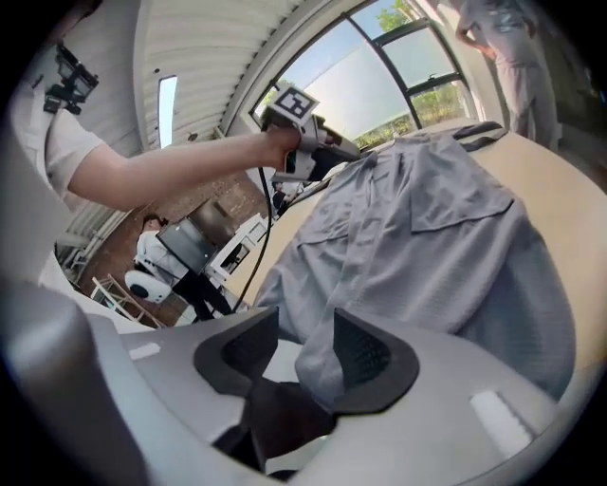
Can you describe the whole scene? A grey piece of clothing is spread out on a light-coloured surface, with a gripper's dark jaws in the foreground and a person holding another marked device at the left. Other people are in the room, which has a white ridged ceiling, a brick wall and large windows. Greenery is visible outside the windows.
For the log: distance between the point near (427, 229) and the spot at pixel (226, 267)? Roughly is fine. 313 cm
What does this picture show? A fisheye view from a gripper shows a grey garment laid on a pale surface while a person's arm holds another device with a square black-and-white marker on it.
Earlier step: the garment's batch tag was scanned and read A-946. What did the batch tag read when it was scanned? The batch tag read A-946.
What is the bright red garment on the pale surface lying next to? The garment is grey, not red.
